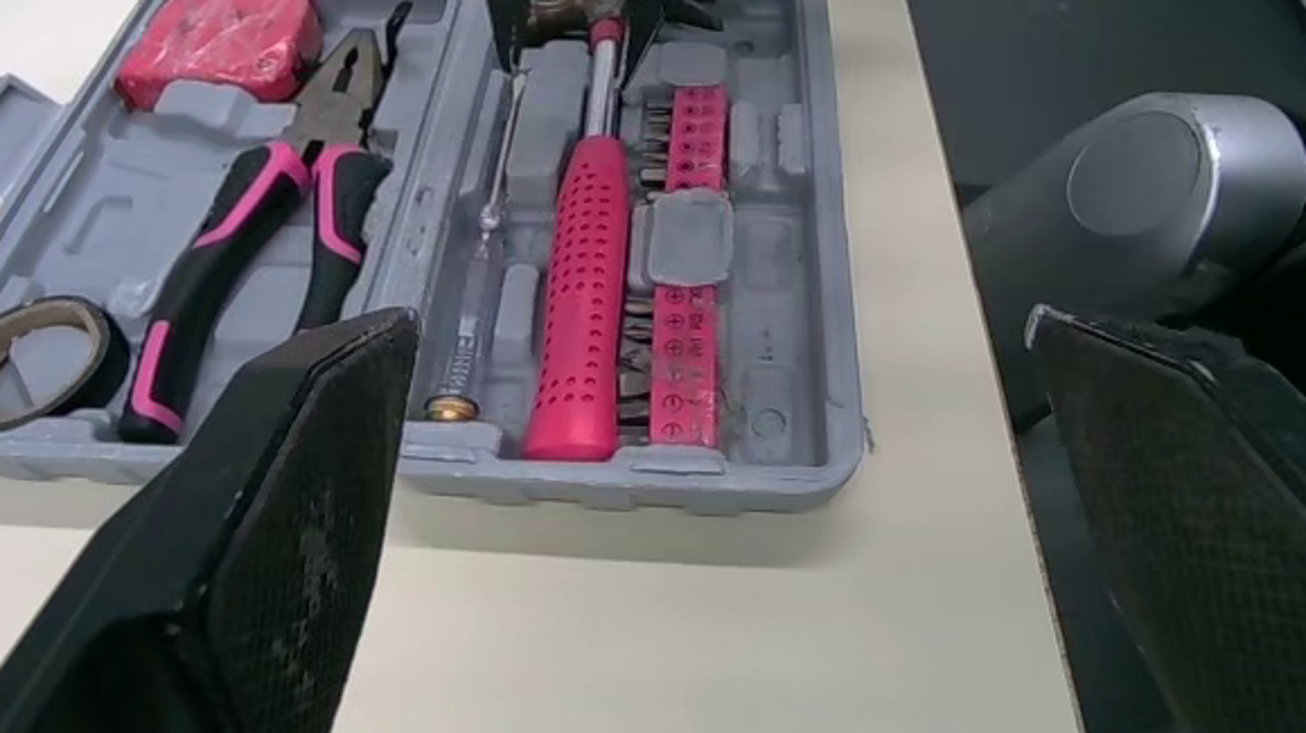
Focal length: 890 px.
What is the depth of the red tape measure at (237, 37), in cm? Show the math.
Real size ≈ 6.4 cm
Edges: (136, 42), (321, 33)
Size in the image = √((321 − 136)² + (42 − 33)²) = 185 px
Distance = focal length × real size / size in the image = 890 × 6.4 / 185 = 30.8 cm
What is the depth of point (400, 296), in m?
0.239
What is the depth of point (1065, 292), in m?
0.383
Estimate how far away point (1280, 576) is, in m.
0.063
